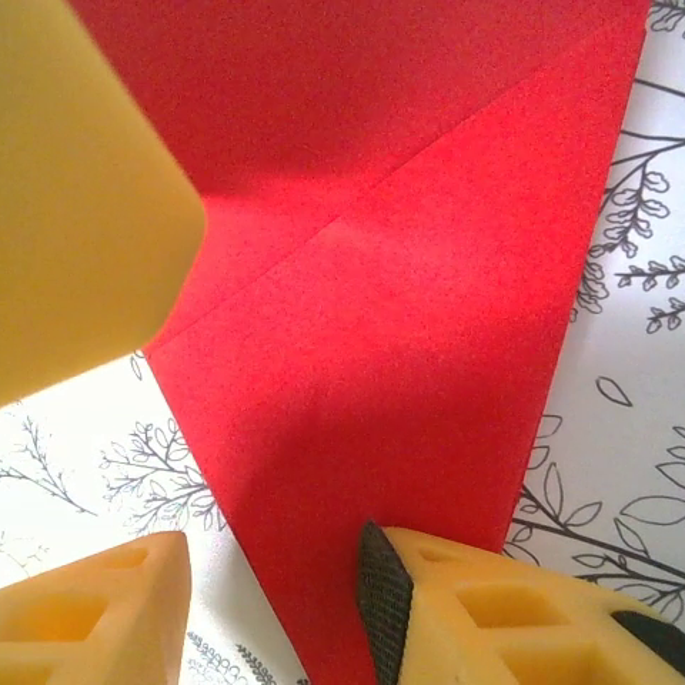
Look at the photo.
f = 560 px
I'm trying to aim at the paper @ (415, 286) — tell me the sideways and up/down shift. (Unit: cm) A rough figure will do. 2 cm right and 4 cm up
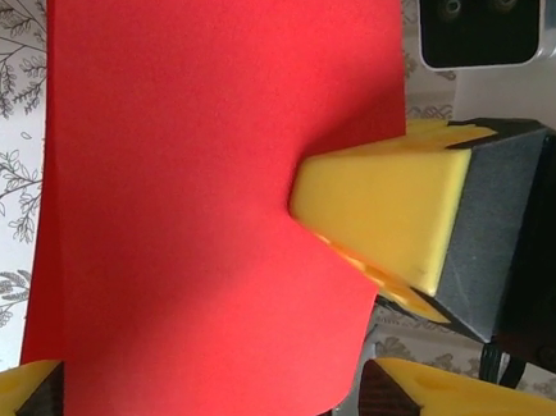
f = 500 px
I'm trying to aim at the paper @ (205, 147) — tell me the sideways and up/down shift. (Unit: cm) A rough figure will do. 0 cm left and 4 cm up
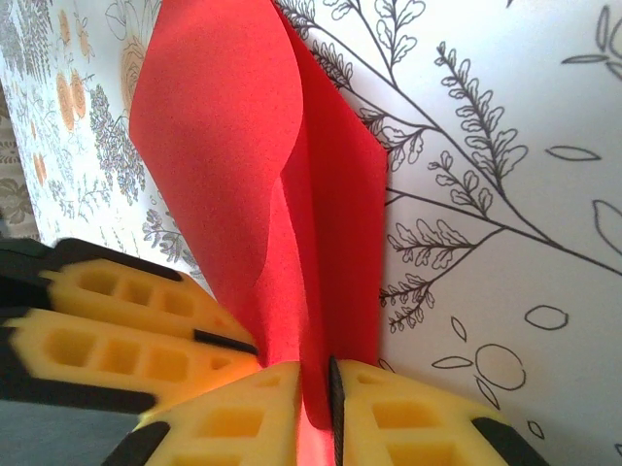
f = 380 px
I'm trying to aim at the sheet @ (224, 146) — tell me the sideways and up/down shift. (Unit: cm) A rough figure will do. 3 cm left and 5 cm up
